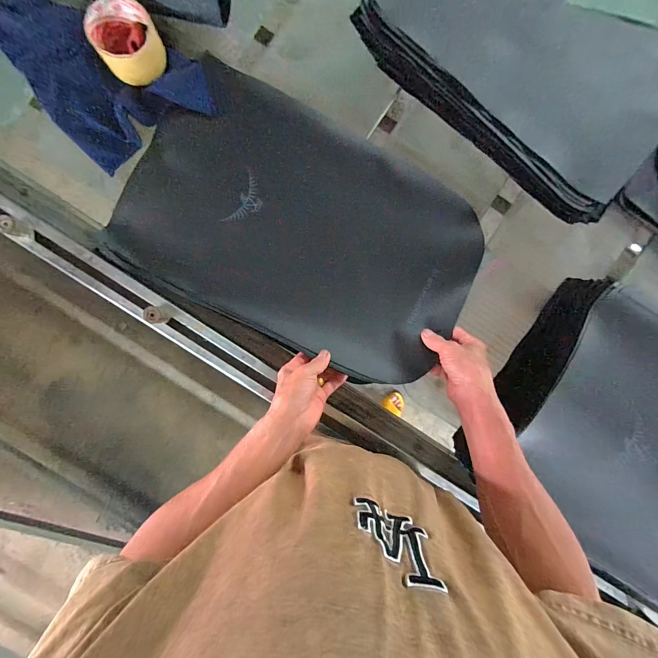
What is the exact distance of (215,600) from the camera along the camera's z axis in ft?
0.594

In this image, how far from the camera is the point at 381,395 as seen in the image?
3.806 feet

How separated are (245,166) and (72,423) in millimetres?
1261

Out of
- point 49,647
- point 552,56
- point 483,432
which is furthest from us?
point 552,56

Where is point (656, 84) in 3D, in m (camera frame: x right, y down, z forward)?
(0.466, -0.348, 0.437)

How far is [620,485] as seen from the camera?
0.456m

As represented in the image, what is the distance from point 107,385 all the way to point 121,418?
0.460 ft

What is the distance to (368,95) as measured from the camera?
1.541 feet

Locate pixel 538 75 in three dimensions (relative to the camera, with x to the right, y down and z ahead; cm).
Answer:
(30.9, -37.4, 45.4)

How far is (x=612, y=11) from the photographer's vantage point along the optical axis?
0.428 metres

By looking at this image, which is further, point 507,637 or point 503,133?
point 503,133

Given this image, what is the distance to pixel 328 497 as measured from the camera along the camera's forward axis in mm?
262

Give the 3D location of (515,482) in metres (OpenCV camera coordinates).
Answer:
(0.198, 0.163, 0.327)

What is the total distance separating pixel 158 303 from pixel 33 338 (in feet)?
3.390

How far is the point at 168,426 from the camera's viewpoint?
3.834 feet

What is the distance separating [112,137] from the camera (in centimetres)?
43.0

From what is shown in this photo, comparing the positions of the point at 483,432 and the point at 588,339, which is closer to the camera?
the point at 483,432

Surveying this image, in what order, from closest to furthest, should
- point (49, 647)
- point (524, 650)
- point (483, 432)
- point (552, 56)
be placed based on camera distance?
point (524, 650), point (49, 647), point (483, 432), point (552, 56)

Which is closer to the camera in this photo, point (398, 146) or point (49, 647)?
point (49, 647)

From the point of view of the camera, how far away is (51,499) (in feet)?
3.807

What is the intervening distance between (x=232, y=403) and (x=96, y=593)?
97.1 centimetres

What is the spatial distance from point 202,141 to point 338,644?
1.819ft

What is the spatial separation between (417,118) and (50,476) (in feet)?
5.320
